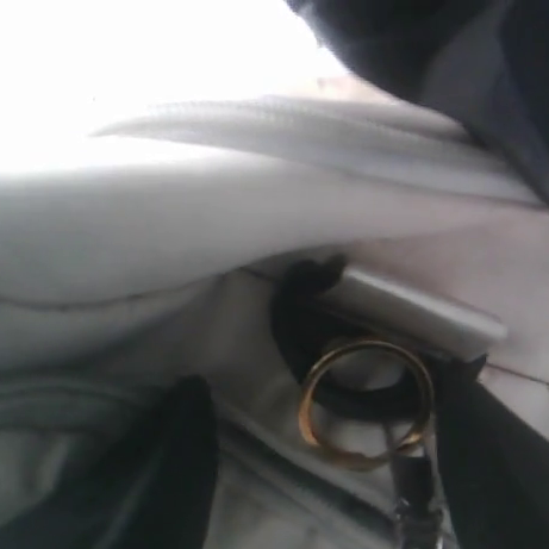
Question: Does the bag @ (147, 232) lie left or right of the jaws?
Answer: Left

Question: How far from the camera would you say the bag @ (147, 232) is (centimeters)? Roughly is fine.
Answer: 9 centimeters

